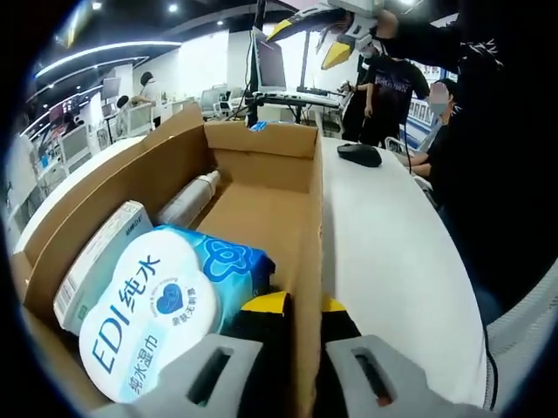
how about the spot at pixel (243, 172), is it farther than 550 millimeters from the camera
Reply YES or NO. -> NO
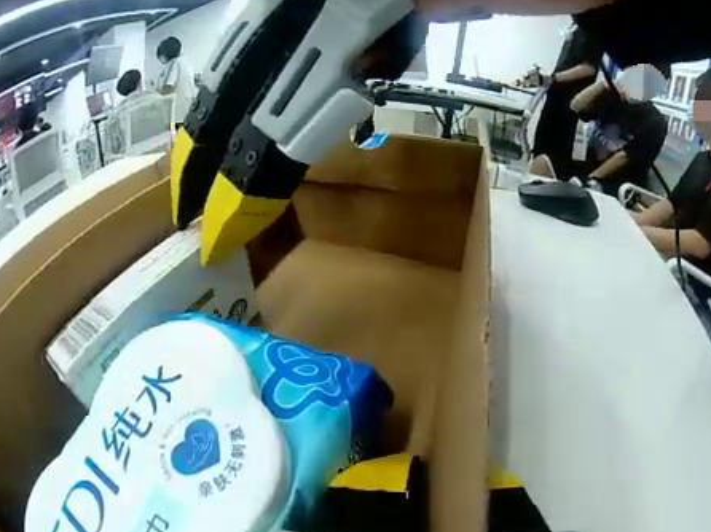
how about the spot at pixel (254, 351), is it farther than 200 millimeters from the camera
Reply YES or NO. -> NO
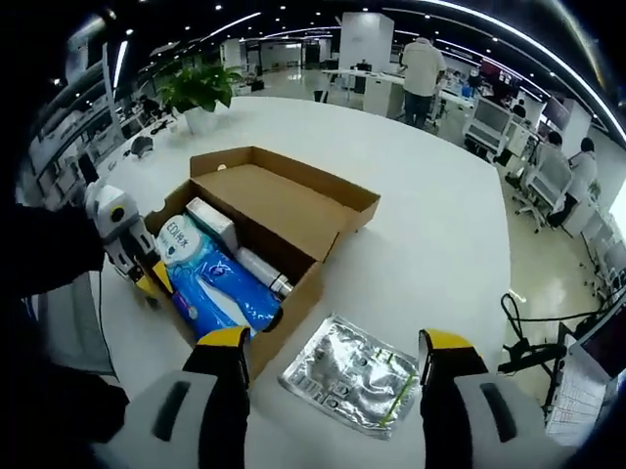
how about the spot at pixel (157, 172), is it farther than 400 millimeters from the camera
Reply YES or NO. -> YES
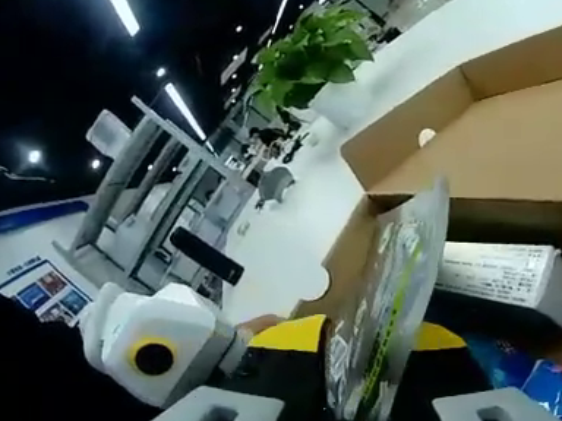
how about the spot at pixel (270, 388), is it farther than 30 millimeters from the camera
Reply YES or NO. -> YES
